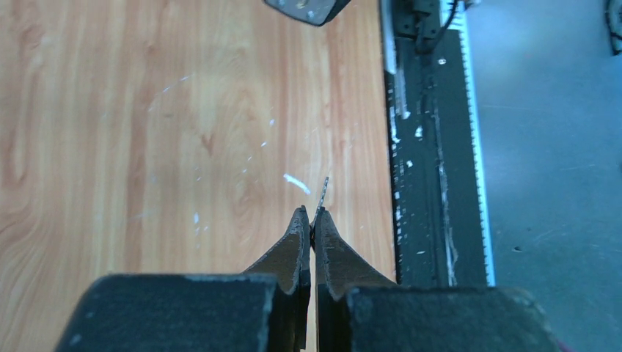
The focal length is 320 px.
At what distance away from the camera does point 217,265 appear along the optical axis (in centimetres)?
30.4

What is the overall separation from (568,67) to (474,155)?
0.25 m

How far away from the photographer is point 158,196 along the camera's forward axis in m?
0.30

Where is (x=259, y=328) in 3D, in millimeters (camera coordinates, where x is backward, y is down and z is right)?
(-31, 15, -6)

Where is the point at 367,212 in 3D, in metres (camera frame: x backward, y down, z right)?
(-0.357, 0.037, 0.056)

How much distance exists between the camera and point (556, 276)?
418 millimetres

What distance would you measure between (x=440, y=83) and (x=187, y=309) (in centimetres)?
44.1

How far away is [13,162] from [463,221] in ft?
1.51

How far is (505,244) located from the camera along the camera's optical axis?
402 mm

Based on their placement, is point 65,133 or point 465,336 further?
point 65,133

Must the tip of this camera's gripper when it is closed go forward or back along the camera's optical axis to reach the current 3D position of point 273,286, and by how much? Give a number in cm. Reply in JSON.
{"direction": "back", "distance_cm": 11.5}

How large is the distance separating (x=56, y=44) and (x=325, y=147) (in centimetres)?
27.6

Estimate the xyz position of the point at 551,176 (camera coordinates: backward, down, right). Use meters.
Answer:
(-0.444, -0.004, 0.333)

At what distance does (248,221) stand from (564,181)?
1.464 ft

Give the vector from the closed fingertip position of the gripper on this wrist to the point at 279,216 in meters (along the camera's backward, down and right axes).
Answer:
(-0.179, 0.021, -0.038)

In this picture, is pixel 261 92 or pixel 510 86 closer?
pixel 261 92

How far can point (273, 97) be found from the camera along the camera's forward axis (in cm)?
34.7

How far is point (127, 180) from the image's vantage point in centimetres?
29.3

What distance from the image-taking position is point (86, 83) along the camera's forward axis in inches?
11.64

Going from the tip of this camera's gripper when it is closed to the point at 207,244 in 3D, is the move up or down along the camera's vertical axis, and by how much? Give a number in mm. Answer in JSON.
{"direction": "down", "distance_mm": 46}

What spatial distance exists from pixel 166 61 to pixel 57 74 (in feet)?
0.31

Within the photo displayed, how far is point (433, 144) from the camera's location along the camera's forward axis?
39.6 cm

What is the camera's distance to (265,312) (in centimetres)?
3.2

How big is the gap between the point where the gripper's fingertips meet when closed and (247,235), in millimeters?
184

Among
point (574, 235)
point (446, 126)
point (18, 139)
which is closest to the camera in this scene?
point (18, 139)

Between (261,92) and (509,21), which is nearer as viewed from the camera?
(261,92)

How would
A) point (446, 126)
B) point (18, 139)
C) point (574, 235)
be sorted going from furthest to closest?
point (574, 235)
point (446, 126)
point (18, 139)
